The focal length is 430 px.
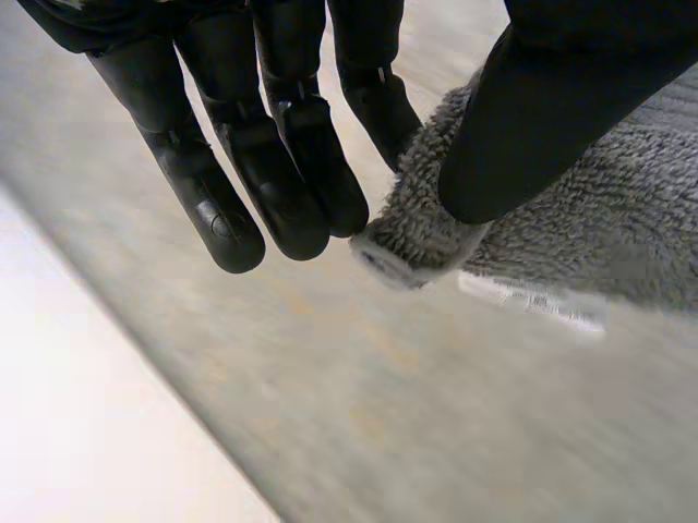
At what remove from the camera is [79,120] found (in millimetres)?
775

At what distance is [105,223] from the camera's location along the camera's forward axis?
28.18 inches

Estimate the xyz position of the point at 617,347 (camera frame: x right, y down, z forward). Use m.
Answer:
(0.293, 0.090, 0.465)

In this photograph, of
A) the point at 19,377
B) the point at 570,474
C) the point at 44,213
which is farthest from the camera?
the point at 44,213

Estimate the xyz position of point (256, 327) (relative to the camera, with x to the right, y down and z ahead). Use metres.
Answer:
(-0.131, 0.087, 0.600)

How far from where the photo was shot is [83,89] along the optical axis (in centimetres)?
78.3

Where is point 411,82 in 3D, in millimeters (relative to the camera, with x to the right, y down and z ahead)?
(84, -250, 583)

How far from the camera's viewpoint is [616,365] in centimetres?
46.2

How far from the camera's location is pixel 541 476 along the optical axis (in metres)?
0.469

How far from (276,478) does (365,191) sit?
1.314ft

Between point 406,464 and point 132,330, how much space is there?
0.457 metres

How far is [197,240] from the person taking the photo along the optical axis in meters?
0.652

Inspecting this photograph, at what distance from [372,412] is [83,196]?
0.615m

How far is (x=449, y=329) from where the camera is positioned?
0.521 meters

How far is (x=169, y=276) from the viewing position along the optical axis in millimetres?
659

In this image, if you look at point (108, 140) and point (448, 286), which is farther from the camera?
point (108, 140)

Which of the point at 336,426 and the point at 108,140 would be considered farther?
the point at 108,140

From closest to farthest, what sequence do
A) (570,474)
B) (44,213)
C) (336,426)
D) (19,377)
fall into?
(570,474) < (336,426) < (19,377) < (44,213)

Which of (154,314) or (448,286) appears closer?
(448,286)

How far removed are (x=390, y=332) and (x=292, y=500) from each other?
0.253m

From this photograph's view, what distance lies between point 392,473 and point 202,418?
0.278 meters

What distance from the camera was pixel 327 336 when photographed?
0.567 metres

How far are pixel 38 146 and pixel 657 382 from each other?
103.5 centimetres
